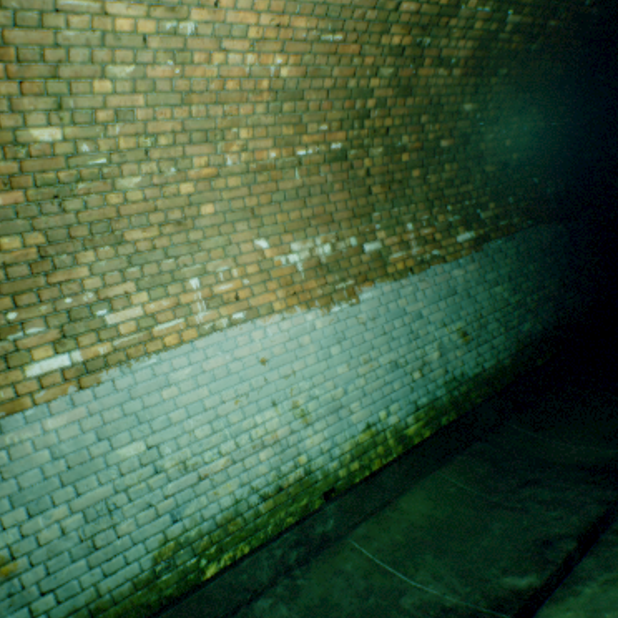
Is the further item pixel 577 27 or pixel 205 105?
pixel 577 27

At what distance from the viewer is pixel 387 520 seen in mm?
4497

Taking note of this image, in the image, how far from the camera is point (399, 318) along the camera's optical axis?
564cm

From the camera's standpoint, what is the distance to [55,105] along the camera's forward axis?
325 cm

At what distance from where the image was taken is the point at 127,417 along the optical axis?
3584 mm

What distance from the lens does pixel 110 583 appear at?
327cm

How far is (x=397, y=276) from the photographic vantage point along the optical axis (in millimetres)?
5757

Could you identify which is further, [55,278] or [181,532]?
[181,532]

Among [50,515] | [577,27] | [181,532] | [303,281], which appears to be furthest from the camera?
[577,27]

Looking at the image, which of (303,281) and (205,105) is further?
(303,281)

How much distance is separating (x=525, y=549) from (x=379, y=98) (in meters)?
4.14

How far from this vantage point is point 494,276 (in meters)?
6.90

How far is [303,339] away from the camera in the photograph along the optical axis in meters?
4.76

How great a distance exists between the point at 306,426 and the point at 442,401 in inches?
72.2

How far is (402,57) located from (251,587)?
4920 mm

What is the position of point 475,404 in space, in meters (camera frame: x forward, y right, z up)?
(6.10, 1.77, -1.05)

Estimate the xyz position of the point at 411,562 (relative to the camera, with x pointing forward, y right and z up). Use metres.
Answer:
(4.08, 0.74, -1.90)

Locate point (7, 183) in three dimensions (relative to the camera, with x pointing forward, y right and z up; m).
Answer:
(3.17, -1.93, 0.80)

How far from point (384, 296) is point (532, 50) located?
3.87 m

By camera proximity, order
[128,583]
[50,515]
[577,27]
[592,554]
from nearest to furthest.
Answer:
[50,515], [128,583], [592,554], [577,27]

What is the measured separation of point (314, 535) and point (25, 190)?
3338mm

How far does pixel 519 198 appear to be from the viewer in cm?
764

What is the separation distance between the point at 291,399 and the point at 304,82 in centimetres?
273
